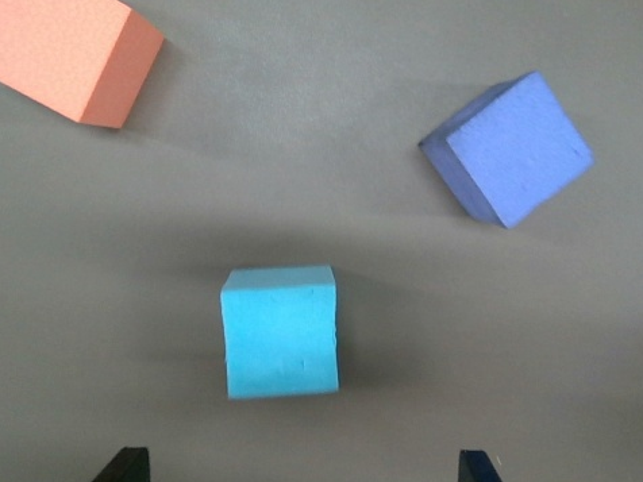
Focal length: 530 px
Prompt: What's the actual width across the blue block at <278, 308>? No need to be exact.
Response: 6cm

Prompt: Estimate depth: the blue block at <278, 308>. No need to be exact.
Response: 27cm

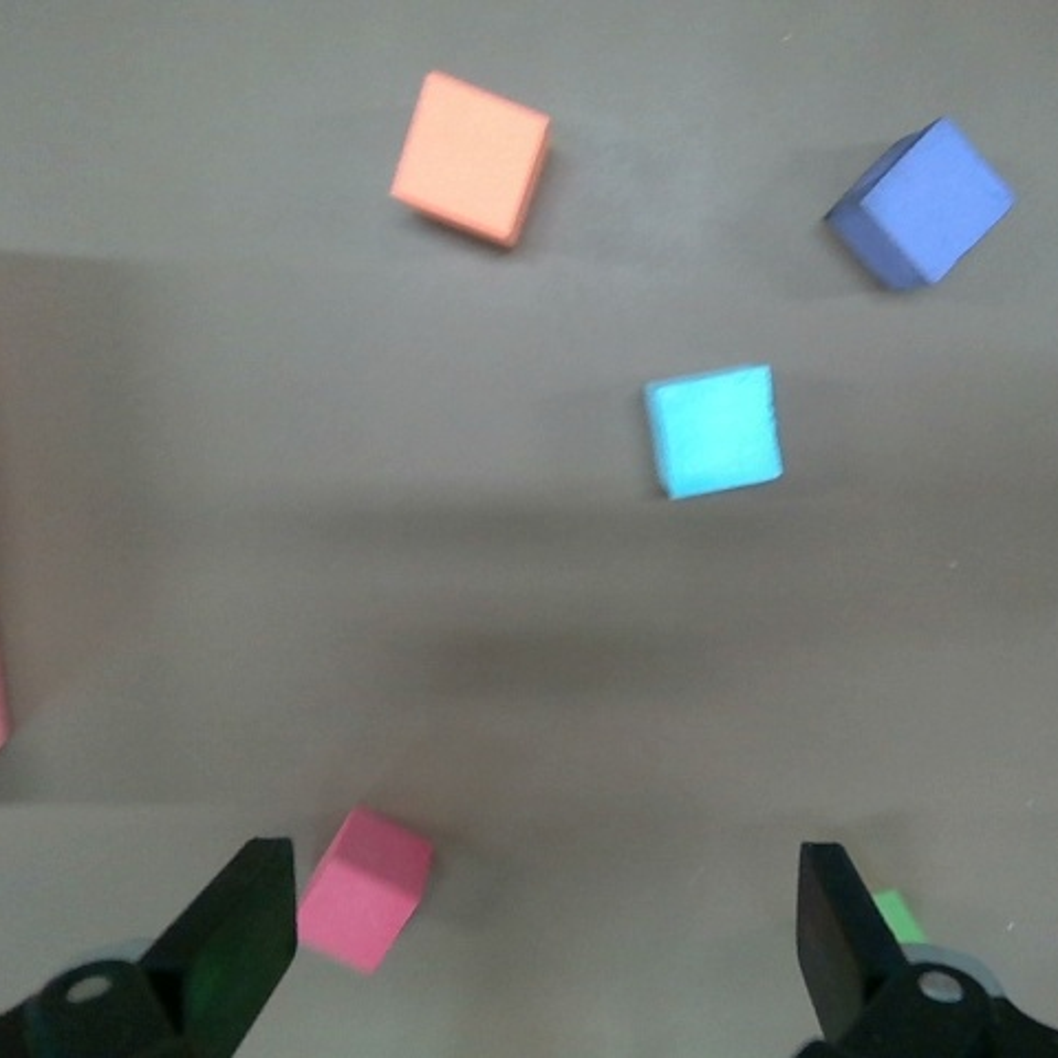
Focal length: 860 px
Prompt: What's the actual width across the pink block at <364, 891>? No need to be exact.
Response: 6cm

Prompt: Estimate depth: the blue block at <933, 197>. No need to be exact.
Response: 43cm

